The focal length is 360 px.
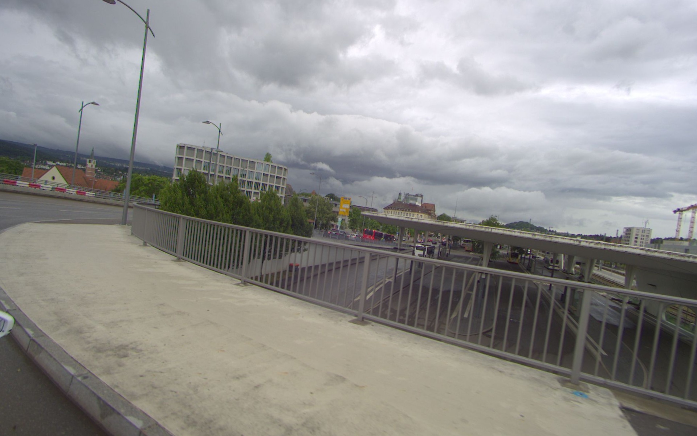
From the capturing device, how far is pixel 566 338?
29525 mm

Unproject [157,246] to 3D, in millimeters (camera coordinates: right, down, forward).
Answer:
(-4774, 441, 8855)

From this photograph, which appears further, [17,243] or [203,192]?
[203,192]

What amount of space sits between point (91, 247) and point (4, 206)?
47.4ft

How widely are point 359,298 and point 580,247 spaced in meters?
18.4

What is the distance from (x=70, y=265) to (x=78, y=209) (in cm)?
2328

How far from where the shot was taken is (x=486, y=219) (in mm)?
70963

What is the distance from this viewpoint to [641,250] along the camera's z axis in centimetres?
1944

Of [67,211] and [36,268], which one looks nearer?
[36,268]

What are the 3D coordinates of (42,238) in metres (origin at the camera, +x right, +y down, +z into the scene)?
(-7.95, 0.28, 9.26)

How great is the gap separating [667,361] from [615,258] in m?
12.4

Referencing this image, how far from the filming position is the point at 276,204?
3085cm

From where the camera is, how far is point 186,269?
284 inches

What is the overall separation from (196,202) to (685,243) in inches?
1792

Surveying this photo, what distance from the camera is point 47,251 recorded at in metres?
7.44

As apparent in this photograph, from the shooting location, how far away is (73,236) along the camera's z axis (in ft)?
33.3

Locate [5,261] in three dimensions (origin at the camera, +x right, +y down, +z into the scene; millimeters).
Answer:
(-5974, 565, 6208)

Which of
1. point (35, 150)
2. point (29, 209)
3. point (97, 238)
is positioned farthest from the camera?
point (35, 150)

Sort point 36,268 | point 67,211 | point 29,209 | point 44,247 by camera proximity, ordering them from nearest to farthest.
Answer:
point 36,268, point 44,247, point 29,209, point 67,211

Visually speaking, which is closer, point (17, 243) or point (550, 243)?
point (17, 243)

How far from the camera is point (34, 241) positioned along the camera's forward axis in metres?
8.75

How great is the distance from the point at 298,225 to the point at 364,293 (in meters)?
9.24

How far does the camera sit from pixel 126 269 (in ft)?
21.7
